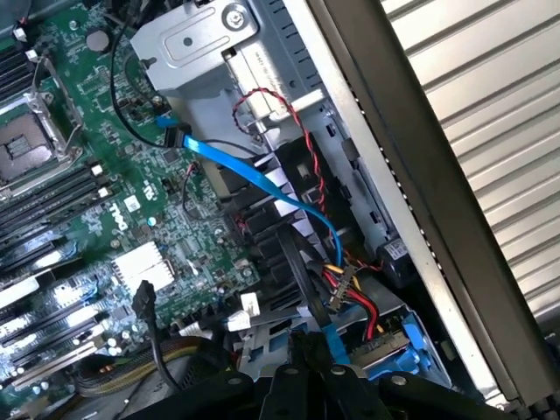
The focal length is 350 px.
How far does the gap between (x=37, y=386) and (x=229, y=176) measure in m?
0.29

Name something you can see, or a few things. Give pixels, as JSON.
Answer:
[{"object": "blue cable", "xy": [262, 180]}]

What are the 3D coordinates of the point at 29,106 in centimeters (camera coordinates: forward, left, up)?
(31.6, 23.2, 10.0)

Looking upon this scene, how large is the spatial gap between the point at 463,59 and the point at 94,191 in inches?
15.09

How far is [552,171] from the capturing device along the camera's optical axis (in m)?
0.35

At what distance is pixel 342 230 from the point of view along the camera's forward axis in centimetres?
24.4

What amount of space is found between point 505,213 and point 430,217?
234 mm

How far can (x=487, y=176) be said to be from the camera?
352 millimetres

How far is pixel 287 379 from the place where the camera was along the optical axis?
9.7 centimetres

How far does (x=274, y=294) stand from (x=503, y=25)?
0.35 metres

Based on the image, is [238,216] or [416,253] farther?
[238,216]

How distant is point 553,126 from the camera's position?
13.85 inches

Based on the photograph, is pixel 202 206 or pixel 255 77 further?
pixel 202 206

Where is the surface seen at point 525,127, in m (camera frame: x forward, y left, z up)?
(0.351, -0.254, 0.090)

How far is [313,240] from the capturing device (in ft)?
0.81

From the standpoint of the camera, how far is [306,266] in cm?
18.6

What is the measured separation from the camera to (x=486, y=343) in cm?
18.3

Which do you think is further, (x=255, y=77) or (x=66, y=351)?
(x=66, y=351)
